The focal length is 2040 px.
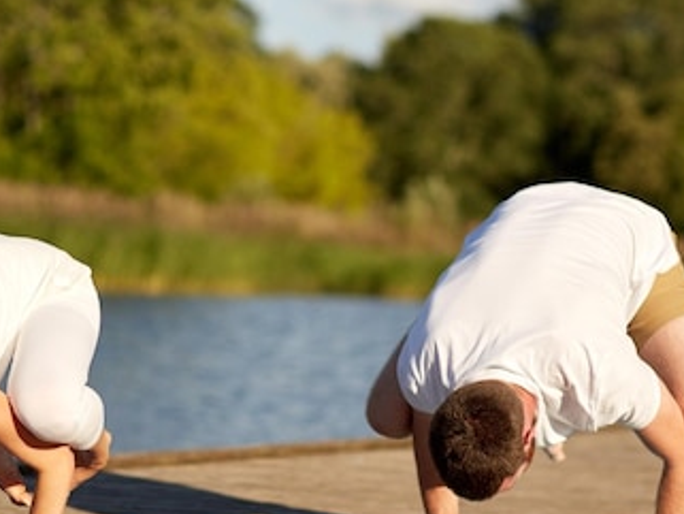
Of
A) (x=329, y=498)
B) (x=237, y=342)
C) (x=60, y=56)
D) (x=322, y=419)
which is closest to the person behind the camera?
(x=329, y=498)

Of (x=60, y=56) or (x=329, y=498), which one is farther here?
(x=60, y=56)

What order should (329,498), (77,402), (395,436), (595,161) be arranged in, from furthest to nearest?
1. (595,161)
2. (329,498)
3. (395,436)
4. (77,402)

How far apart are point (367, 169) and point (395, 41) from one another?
21.3 ft

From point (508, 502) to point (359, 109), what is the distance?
53.0 metres

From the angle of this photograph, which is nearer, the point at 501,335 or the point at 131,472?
the point at 501,335

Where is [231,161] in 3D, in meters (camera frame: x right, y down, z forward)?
(-2.51, -2.17, 46.24)

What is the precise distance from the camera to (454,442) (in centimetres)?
430

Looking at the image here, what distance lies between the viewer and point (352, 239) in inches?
1176

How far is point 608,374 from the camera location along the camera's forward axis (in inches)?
174

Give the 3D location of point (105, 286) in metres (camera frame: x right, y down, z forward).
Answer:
(-2.95, 0.37, 25.41)

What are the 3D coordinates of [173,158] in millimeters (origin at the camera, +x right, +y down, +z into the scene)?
(-3781, -2204, 45870)

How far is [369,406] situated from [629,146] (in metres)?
52.2

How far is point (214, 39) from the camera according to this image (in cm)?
4856

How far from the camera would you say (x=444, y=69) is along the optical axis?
60002 millimetres

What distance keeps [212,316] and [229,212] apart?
505 centimetres

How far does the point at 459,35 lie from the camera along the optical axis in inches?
2459

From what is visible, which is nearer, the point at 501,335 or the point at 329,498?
the point at 501,335

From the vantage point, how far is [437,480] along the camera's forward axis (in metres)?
4.93

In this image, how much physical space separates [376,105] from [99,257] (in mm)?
34648

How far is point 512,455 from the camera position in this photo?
4.28 m

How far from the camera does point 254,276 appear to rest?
1074 inches

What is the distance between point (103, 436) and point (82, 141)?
3730cm
